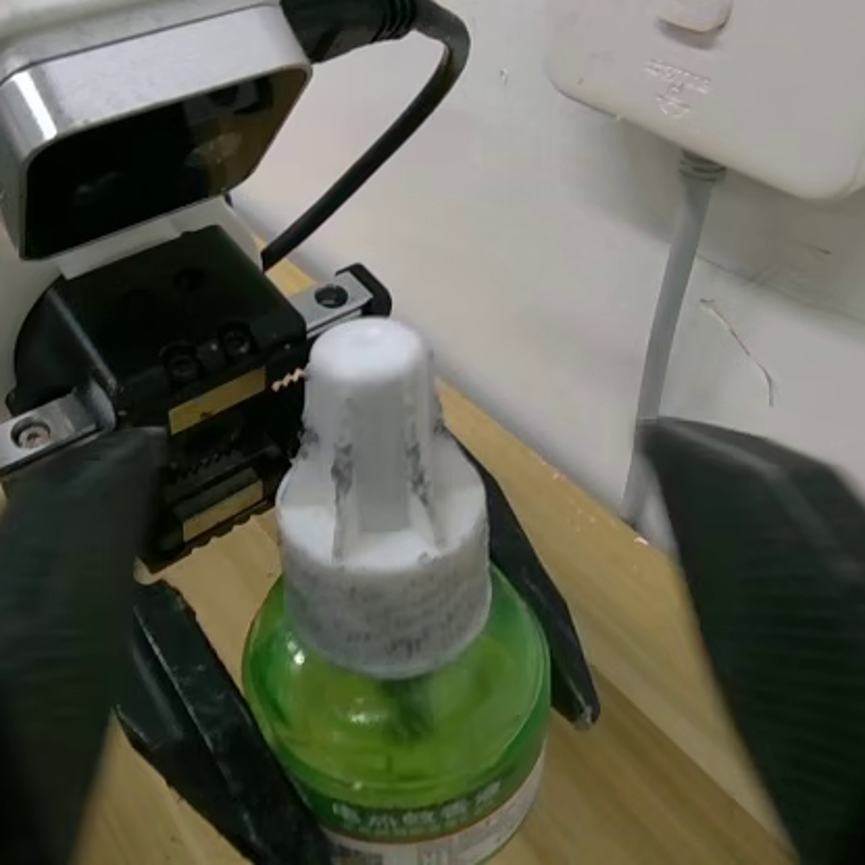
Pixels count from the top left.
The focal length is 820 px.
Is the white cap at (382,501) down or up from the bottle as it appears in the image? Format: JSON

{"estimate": "up"}

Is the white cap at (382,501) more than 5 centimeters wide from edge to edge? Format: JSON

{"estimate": false}

